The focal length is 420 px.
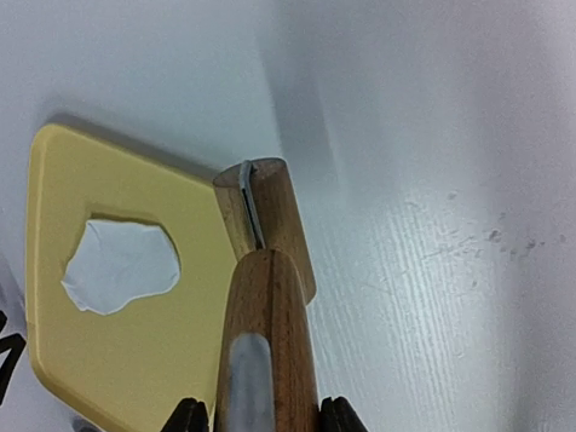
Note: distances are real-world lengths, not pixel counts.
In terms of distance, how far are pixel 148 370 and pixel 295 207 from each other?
0.26 metres

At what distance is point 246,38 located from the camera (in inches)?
9.37

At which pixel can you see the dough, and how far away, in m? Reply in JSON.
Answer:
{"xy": [122, 264], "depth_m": 0.310}

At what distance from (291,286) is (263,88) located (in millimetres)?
158

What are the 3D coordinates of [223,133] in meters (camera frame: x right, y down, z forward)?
(-0.041, -0.052, 0.260)

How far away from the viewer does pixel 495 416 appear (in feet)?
0.85

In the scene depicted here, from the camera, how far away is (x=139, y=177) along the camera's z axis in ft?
0.94

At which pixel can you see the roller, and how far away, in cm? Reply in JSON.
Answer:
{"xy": [269, 314], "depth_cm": 10.4}

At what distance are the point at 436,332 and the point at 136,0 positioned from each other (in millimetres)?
304

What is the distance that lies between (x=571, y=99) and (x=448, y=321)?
0.16m

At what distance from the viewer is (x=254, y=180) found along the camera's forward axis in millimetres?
145

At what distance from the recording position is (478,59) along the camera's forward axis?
0.670 ft

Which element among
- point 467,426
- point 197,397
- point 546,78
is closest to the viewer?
point 546,78

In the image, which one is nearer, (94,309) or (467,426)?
(467,426)

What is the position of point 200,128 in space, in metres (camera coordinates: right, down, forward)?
(-0.057, -0.057, 0.263)

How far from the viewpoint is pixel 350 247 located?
0.26 m

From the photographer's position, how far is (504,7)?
191 mm

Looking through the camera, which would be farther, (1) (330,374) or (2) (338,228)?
(1) (330,374)

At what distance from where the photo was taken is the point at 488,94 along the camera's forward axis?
208 millimetres

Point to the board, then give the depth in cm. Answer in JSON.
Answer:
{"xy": [176, 367], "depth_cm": 32.8}
